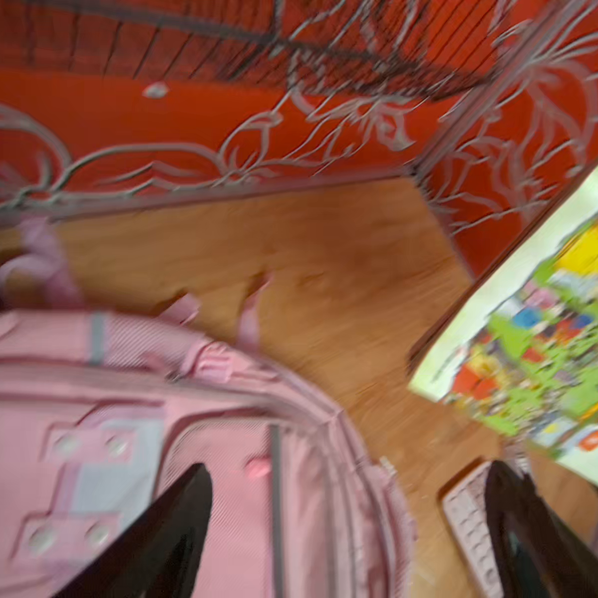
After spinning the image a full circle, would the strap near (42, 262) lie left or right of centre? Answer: Left
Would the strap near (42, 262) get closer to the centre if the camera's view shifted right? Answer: No
